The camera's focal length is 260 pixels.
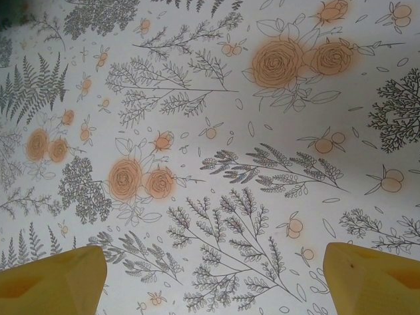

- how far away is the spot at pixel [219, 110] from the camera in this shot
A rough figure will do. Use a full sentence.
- The picture puts the spot at pixel [219, 110] at a depth of 22 cm.
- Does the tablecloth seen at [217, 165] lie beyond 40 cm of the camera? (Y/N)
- N.
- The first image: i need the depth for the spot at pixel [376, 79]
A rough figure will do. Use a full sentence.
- Seen from the camera, the spot at pixel [376, 79] lies at a depth of 18 cm.
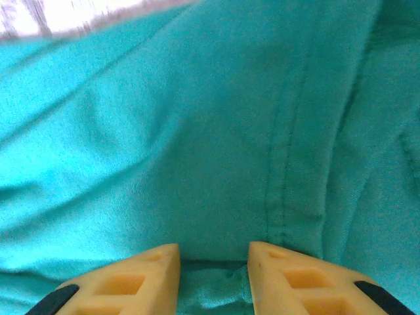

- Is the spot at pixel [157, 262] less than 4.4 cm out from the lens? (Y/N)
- N.
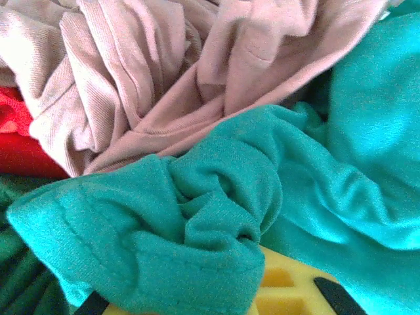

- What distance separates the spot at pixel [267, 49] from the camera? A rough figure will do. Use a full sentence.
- The camera sees the spot at pixel [267, 49] at a depth of 9 cm.
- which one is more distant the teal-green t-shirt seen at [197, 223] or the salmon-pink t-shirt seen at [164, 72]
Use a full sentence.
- Between the teal-green t-shirt seen at [197, 223] and the salmon-pink t-shirt seen at [164, 72], the more distant from the lens is the salmon-pink t-shirt.
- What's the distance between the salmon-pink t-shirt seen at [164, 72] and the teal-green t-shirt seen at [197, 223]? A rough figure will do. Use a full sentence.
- The 3D distance between the salmon-pink t-shirt seen at [164, 72] and the teal-green t-shirt seen at [197, 223] comes to 9 cm.
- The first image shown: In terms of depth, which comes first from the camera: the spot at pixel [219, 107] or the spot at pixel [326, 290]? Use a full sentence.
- Between the spot at pixel [219, 107] and the spot at pixel [326, 290], the one that comes first in depth is the spot at pixel [326, 290].
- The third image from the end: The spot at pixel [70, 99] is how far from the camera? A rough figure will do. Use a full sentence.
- The z-distance from the camera to the spot at pixel [70, 99] is 30 cm.
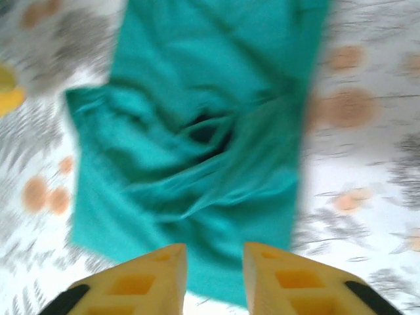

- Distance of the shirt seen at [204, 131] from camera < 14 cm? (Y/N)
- N.
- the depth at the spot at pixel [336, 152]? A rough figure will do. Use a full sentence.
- The spot at pixel [336, 152] has a depth from the camera of 18 cm.
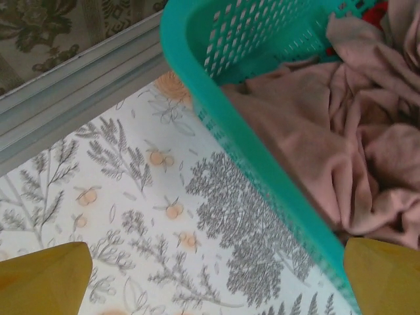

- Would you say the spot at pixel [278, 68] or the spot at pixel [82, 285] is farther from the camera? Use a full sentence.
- Of the pair the spot at pixel [278, 68] and the spot at pixel [82, 285], the one farther out is the spot at pixel [278, 68].
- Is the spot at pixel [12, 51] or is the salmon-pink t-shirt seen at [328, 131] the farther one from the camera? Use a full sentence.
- Of the pair the spot at pixel [12, 51] and the salmon-pink t-shirt seen at [328, 131], the one farther out is the spot at pixel [12, 51].
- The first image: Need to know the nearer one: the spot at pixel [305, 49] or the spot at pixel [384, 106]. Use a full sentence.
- The nearer to the camera, of the spot at pixel [305, 49] and the spot at pixel [384, 106], is the spot at pixel [384, 106].
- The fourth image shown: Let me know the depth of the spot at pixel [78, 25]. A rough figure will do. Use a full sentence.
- The distance from the camera to the spot at pixel [78, 25] is 30 cm.
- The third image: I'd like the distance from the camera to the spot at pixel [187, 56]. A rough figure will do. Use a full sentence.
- The estimated depth of the spot at pixel [187, 56] from the camera is 13 cm.
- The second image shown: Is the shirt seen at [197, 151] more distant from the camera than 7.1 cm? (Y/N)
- Y.
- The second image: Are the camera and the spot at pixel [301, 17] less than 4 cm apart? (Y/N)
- N.
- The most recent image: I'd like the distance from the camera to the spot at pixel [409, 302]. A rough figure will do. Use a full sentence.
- The estimated depth of the spot at pixel [409, 302] from the camera is 6 cm.
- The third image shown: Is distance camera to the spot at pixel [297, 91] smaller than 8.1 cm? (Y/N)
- N.
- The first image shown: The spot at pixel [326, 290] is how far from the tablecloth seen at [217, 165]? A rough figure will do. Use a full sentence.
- distance from the tablecloth seen at [217, 165] to the spot at pixel [326, 290] is roughly 12 cm
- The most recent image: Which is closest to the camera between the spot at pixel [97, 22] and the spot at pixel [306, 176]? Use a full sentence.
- Weighing the spot at pixel [97, 22] against the spot at pixel [306, 176] for camera distance, the nearer is the spot at pixel [306, 176].
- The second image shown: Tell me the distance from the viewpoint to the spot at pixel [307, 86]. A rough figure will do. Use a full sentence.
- The camera sees the spot at pixel [307, 86] at a depth of 9 cm.
